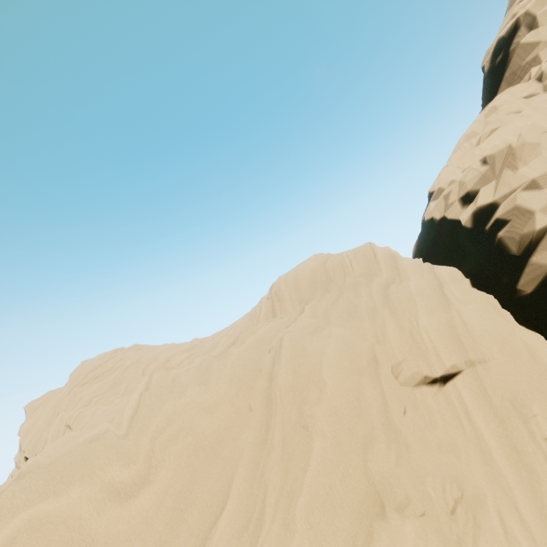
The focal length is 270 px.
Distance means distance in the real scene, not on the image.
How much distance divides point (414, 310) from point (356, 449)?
662 cm

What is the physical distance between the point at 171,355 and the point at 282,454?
1062cm

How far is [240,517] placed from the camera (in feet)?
20.4

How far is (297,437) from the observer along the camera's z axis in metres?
7.29

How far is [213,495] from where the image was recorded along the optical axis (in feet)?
22.0

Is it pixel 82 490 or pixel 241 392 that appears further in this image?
pixel 241 392

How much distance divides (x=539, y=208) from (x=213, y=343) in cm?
1746

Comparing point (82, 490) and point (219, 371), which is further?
point (219, 371)

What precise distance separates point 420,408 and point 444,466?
2.15m

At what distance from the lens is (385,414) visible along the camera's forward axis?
827 centimetres

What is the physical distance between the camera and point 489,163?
46.1 ft

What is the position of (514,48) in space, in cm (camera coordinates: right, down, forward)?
(1603, -1500, 1822)

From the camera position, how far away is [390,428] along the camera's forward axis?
801 cm

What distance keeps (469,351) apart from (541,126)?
35.6 ft

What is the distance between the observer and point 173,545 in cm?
588

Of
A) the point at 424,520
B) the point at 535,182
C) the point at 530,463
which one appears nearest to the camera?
the point at 424,520

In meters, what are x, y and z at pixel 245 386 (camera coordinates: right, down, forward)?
(-0.96, 3.92, 9.47)

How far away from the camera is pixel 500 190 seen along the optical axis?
42.3 feet

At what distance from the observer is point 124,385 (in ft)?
47.6

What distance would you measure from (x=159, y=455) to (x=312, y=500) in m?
3.98

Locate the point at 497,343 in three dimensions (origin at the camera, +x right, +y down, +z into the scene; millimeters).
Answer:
(8185, 2551, 10016)

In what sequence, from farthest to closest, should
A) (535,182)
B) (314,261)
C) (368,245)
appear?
1. (314,261)
2. (368,245)
3. (535,182)

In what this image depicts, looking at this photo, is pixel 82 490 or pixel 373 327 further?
pixel 373 327
